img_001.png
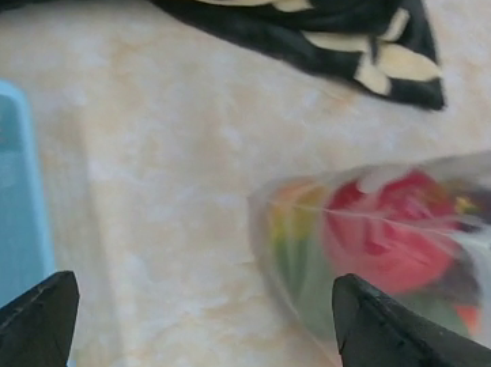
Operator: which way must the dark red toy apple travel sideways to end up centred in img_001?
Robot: Left
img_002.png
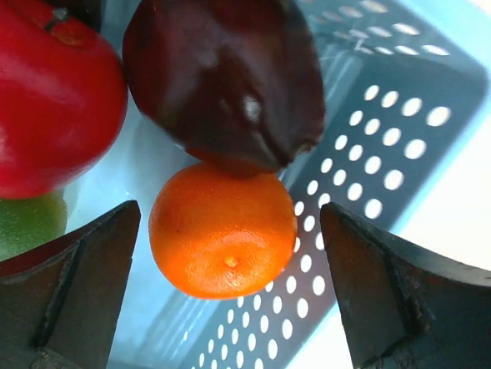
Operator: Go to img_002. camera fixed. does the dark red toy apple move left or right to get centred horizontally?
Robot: Right
